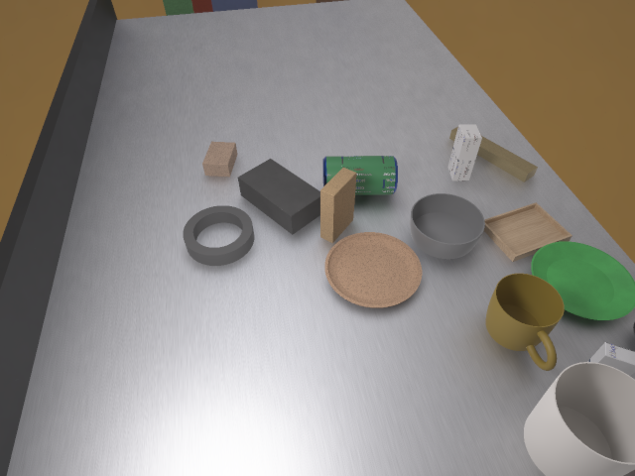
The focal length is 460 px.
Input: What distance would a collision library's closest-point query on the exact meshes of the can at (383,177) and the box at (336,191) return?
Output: 28 mm.
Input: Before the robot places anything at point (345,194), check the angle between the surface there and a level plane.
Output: 90 degrees.
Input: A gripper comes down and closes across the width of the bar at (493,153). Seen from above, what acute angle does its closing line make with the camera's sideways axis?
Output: 38 degrees.
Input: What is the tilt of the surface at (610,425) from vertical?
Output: 2 degrees.
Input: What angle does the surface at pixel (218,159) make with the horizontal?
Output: 2 degrees.
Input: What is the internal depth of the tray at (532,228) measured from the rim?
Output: 9 mm.
